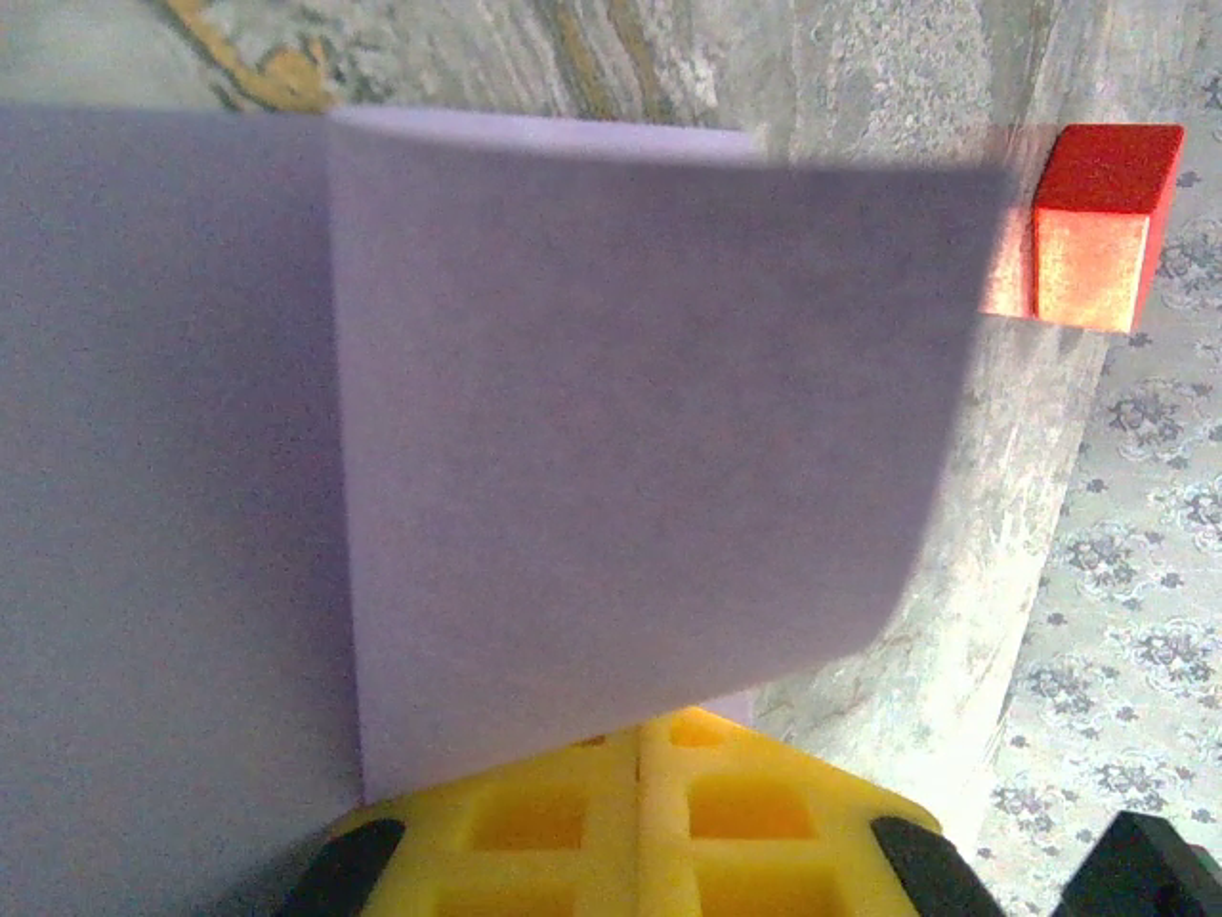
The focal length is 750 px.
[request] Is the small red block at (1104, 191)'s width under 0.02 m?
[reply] No
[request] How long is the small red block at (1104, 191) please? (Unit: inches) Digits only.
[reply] 2.5
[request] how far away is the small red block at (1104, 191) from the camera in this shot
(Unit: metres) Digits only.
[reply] 0.203
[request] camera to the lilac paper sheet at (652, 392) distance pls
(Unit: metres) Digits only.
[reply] 0.057
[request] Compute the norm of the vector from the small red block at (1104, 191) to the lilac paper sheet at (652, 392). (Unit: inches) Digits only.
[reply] 8.2
